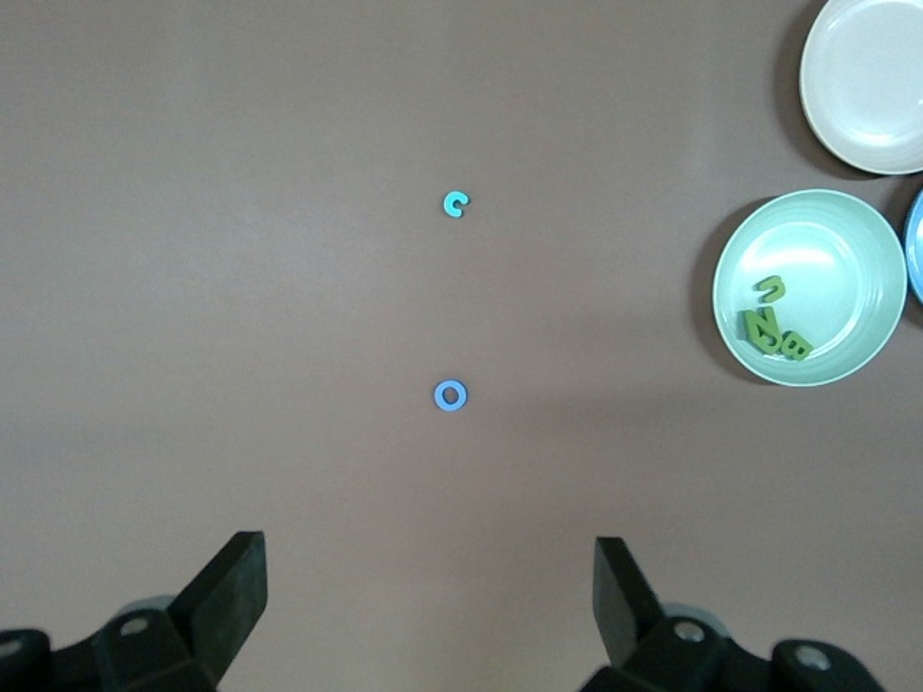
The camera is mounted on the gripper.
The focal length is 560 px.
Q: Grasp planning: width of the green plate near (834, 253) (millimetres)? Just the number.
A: 198
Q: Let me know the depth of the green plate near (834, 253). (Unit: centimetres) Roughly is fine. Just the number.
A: 58
